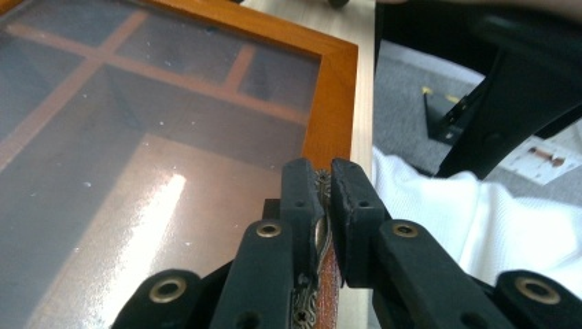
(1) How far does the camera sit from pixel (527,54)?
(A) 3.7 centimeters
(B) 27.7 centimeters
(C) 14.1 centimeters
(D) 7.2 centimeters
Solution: (B)
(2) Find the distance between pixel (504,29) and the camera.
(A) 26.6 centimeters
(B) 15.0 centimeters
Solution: (A)
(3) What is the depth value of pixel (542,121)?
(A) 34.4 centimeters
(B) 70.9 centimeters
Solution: (A)
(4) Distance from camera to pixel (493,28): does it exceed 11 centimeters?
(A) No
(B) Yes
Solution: (B)
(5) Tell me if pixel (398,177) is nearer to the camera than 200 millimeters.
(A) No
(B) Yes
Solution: (A)
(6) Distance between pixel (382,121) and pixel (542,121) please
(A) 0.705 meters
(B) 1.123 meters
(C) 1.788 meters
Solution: (B)
